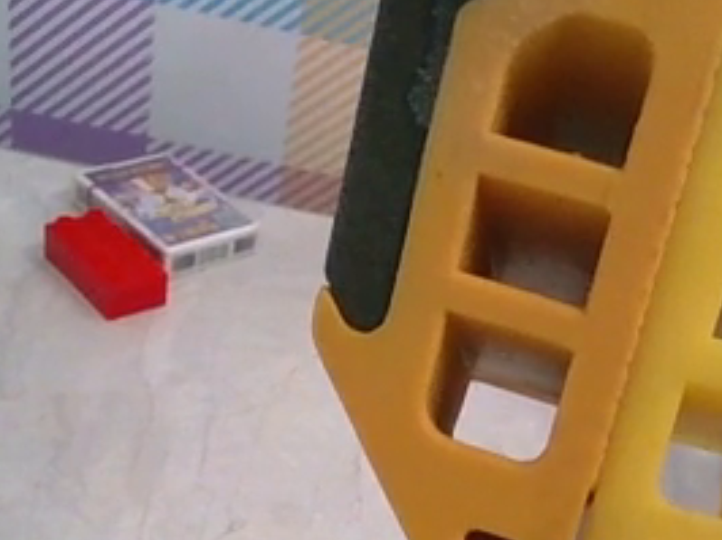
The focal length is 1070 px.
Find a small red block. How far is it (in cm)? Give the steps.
Location: (120, 275)
Edges: (79, 291), (131, 239)
Size in pixels = √((131 − 79)² + (291 − 239)²) = 74 px
Real size ≈ 3.6 cm
Depth = focal length × real size / size in pixels = 1070 × 3.6 / 74 = 52.1 cm
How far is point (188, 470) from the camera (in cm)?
43.8
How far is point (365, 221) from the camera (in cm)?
8.1
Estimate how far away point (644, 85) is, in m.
0.078
